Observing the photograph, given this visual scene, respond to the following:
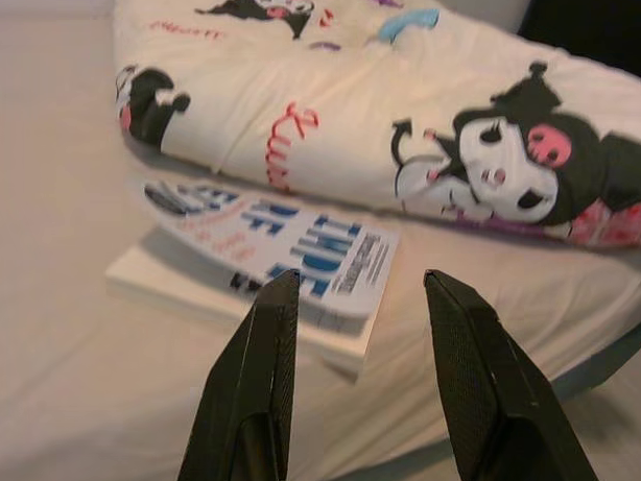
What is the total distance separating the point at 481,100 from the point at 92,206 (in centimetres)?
38.3

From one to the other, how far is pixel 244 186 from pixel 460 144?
0.691 ft

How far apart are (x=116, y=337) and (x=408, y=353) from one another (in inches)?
8.03

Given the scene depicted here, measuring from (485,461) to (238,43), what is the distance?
65.1 cm

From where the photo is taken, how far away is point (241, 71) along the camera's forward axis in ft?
1.35

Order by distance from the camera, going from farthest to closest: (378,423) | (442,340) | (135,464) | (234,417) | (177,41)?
(177,41), (378,423), (135,464), (442,340), (234,417)

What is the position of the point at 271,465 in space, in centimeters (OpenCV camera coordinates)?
(-0.8, 3.7, 7.1)

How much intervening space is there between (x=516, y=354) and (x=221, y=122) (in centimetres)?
36.7

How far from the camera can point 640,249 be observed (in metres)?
0.39

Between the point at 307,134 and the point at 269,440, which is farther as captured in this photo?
the point at 307,134

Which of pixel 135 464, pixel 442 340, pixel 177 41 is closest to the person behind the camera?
pixel 442 340

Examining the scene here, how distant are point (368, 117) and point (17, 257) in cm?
31.2

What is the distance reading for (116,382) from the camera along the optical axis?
26.1 centimetres

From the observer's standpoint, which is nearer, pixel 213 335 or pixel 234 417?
pixel 234 417

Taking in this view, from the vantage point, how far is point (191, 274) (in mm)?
315

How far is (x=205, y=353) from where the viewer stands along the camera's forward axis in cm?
27.9

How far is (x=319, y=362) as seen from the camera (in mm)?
288

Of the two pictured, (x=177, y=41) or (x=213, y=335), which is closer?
(x=213, y=335)

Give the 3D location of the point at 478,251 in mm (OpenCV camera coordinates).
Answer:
(143, 10, 380)

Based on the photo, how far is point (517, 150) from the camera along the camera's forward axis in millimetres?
360

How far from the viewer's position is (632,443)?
77.3cm

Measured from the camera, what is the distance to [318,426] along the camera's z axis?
0.31 m

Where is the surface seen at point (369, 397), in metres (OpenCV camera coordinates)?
(0.036, 0.115, 0.312)
